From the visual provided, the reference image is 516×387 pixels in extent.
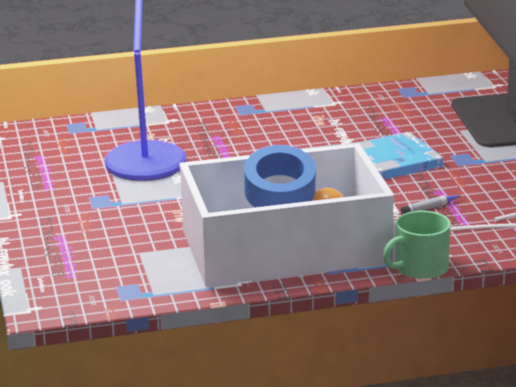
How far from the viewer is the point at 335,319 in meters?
3.516

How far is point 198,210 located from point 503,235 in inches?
20.26

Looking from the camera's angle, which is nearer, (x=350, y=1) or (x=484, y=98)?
(x=484, y=98)

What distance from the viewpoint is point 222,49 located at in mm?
3198

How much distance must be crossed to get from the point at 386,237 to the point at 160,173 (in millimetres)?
494

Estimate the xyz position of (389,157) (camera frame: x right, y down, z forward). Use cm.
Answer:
(23.1, -6.3, 293.8)

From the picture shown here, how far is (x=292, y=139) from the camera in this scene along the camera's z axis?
10.039 ft

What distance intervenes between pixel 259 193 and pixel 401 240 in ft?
0.762

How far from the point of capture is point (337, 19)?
5671mm

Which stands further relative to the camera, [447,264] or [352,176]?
[352,176]

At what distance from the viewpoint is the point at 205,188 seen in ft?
8.890

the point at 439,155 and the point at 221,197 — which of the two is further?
the point at 439,155

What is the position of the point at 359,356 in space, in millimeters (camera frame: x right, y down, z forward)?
(218, 349, 3570)

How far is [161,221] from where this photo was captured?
2773mm

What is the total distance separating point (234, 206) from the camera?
2735 mm

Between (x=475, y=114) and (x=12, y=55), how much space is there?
2627mm

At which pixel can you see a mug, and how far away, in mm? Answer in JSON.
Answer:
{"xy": [420, 245], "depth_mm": 2553}

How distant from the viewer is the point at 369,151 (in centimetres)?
296.1
